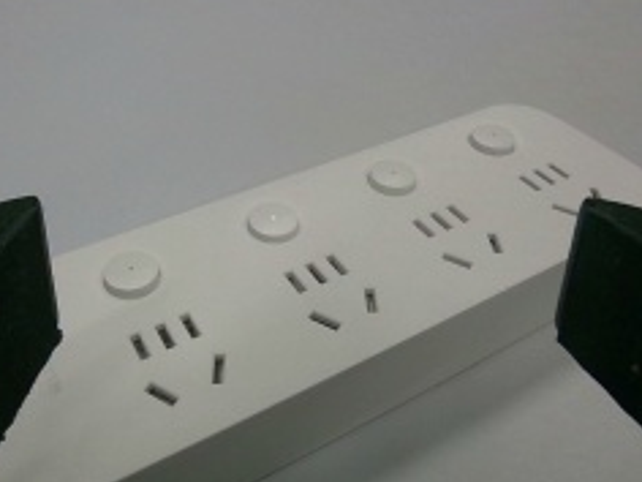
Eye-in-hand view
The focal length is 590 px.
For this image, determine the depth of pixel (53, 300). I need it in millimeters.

93 mm

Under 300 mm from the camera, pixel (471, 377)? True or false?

true

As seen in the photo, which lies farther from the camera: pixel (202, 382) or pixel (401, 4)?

pixel (401, 4)

